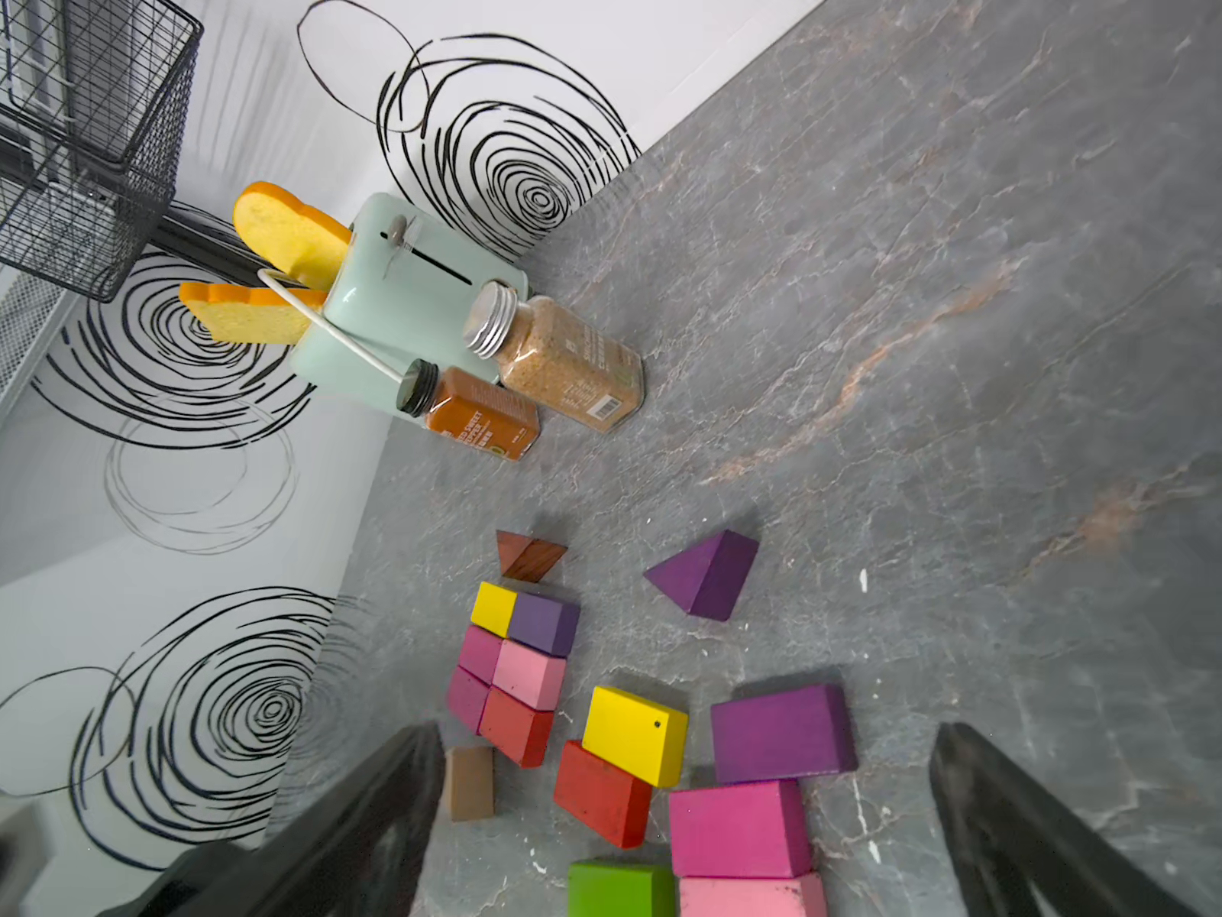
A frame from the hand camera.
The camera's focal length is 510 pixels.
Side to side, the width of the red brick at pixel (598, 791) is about 1.3 inches.
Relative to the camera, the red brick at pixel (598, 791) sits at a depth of 10.3 inches.
